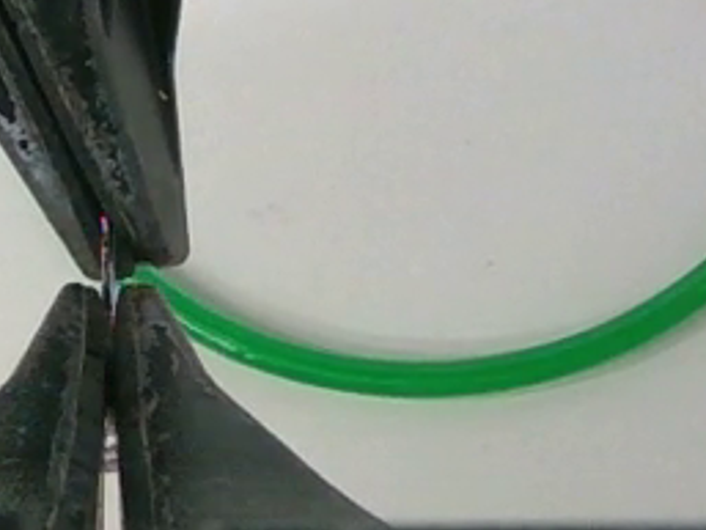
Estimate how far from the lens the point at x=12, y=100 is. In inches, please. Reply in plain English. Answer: I'd say 5.4 inches.
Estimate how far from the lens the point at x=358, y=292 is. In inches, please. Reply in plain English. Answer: I'd say 16.3 inches.
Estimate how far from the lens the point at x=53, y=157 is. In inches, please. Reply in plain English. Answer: I'd say 5.7 inches.
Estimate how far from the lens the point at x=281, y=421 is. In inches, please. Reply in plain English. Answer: I'd say 15.8 inches.
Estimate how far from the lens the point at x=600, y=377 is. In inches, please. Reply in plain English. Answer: I'd say 16.0 inches.
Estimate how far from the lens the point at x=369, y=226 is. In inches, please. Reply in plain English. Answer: I'd say 16.6 inches.
